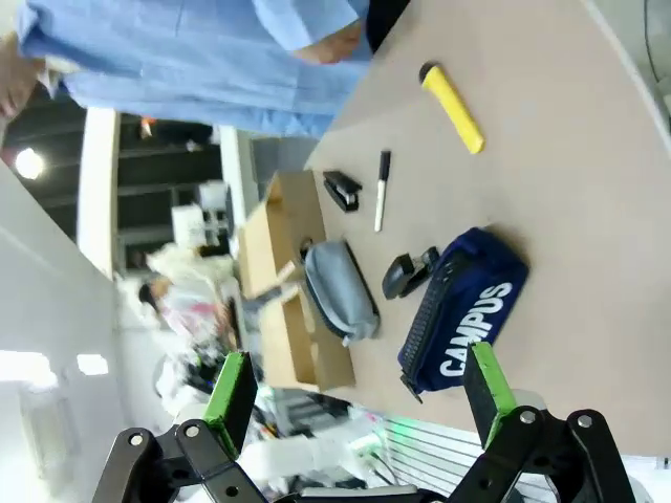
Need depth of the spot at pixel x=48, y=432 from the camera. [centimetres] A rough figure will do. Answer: 206 centimetres
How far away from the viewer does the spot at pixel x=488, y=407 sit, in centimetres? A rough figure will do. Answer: 10 centimetres
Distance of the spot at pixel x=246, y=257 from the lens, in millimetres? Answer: 1162 millimetres
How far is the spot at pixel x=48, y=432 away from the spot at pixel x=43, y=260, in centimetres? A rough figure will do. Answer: 145 centimetres
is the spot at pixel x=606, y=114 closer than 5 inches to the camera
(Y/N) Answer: N
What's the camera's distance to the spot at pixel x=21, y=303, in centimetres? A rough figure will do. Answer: 212 centimetres
